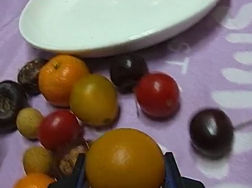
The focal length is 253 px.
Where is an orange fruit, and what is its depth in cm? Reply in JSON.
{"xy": [124, 165], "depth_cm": 9.7}
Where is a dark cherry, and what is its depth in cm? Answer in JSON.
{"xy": [210, 131], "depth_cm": 13.8}
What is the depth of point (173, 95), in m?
0.167
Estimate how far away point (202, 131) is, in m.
0.140
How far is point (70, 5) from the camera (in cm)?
32.9
